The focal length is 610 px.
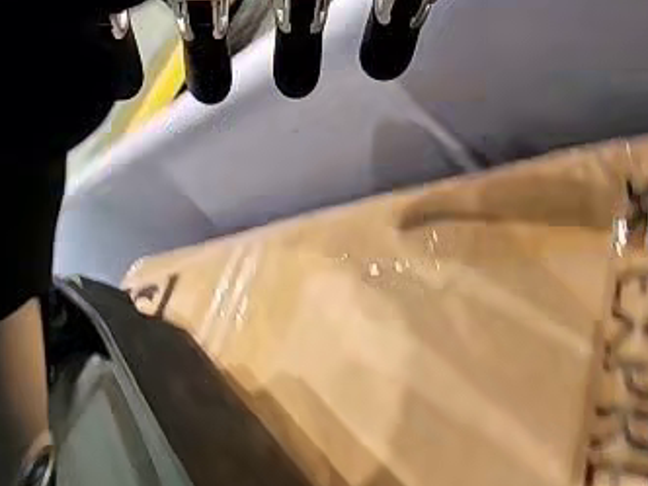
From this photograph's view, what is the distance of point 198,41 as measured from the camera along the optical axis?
0.14 meters

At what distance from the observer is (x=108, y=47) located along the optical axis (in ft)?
0.19

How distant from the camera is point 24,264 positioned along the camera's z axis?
0.06 metres

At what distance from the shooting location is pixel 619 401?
114mm

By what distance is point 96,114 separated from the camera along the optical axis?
0.06 metres

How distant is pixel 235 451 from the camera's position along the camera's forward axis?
13.3cm
